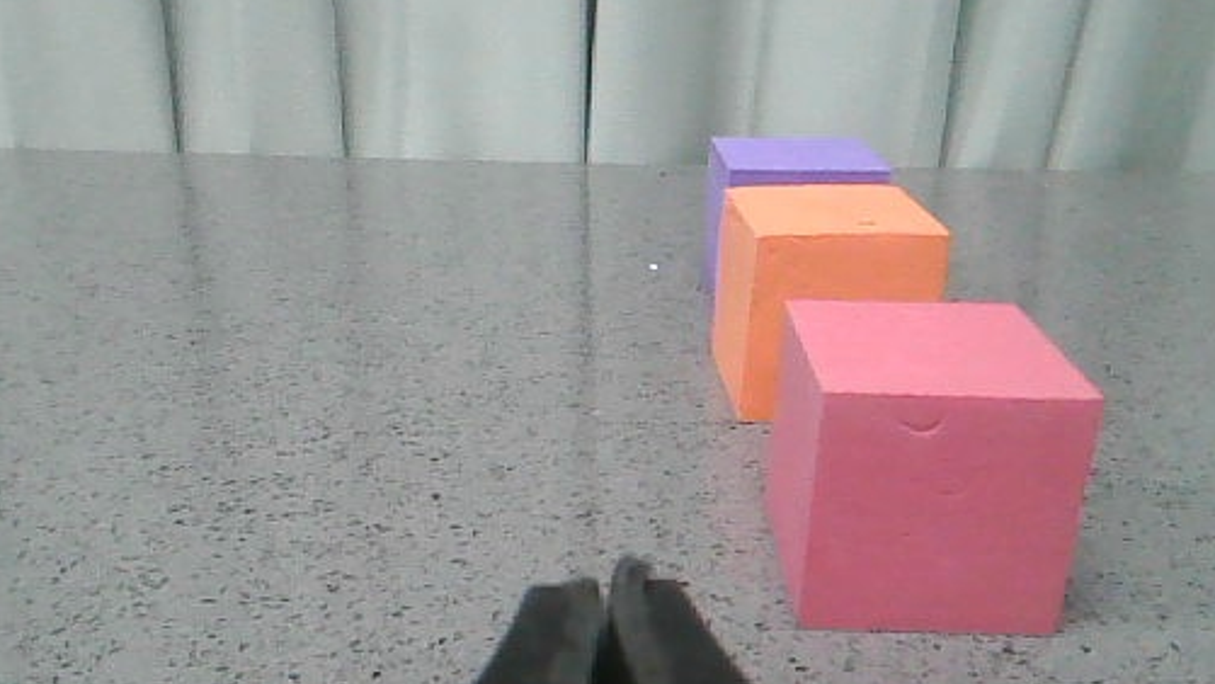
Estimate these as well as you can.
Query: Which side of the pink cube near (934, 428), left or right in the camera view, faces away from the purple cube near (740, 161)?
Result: right
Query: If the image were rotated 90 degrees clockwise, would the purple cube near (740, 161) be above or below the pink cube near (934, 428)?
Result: above
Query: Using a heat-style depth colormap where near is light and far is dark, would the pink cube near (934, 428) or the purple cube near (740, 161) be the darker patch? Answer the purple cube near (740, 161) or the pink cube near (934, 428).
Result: the purple cube
